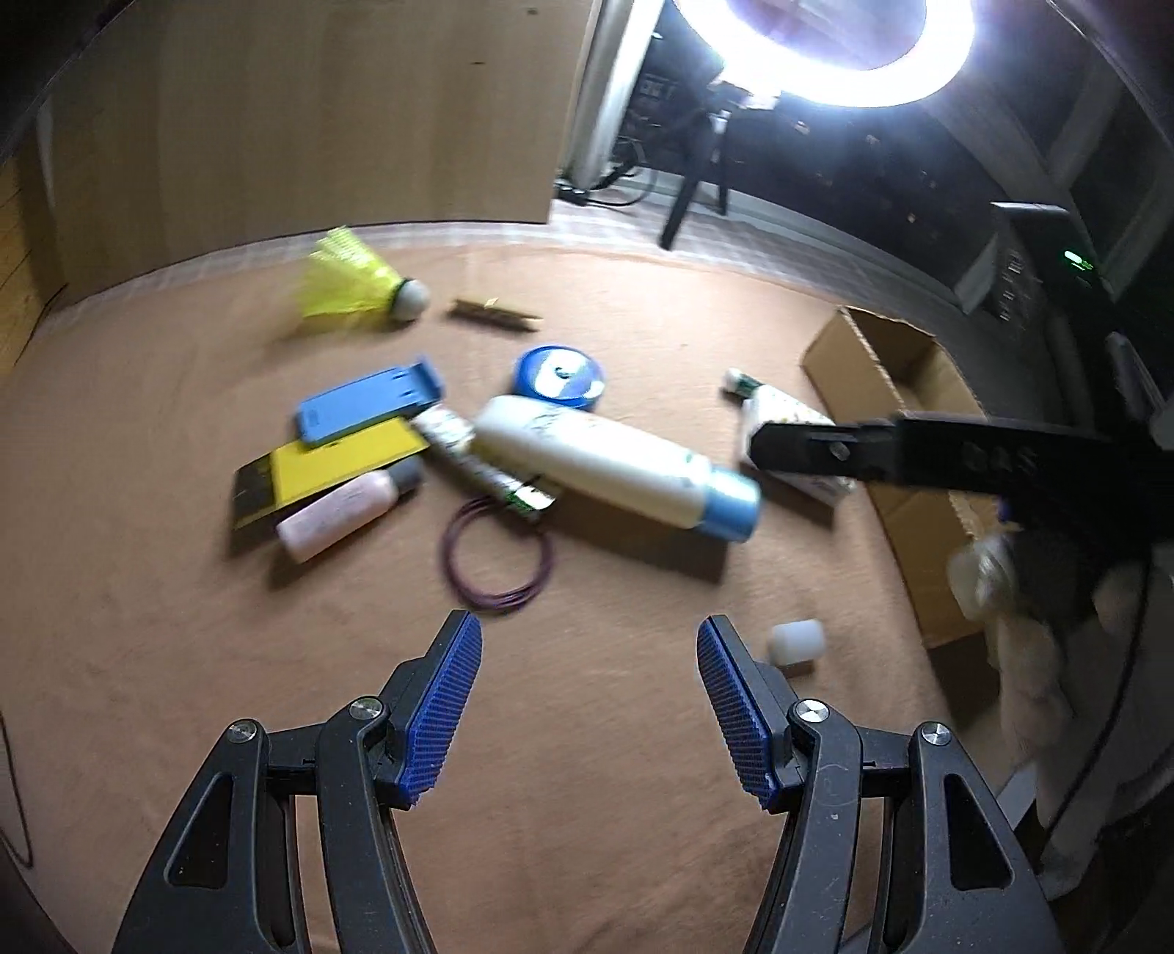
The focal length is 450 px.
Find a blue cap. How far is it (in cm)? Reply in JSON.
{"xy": [731, 494], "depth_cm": 21.2}
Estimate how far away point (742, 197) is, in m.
0.50
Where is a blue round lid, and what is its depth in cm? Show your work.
Location: (552, 372)
Edges: (516, 364), (604, 386)
Span in pixels = sqrt((604 - 516)^2 + (386 - 364)^2) = 91 px
Actual span: about 5.1 cm
Depth = focal length * actual span / span in pixels = 450 * 5.1 / 91 = 25.2 cm
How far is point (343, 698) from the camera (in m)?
0.15
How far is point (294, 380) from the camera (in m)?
0.22
